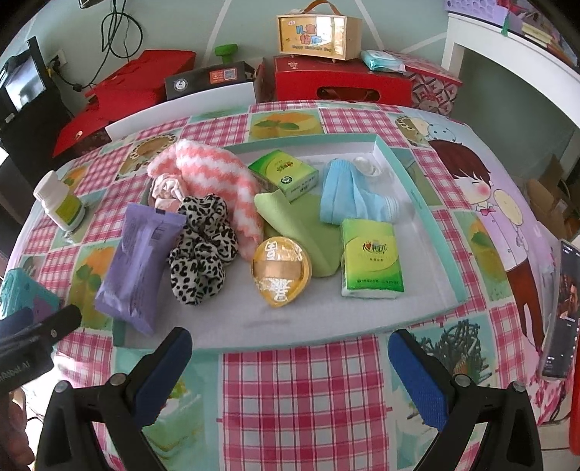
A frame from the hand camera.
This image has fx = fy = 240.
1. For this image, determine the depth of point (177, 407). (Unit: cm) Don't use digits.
fourteen centimetres
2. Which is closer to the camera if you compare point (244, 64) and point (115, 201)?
point (115, 201)
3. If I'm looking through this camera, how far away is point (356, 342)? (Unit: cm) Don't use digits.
sixteen centimetres
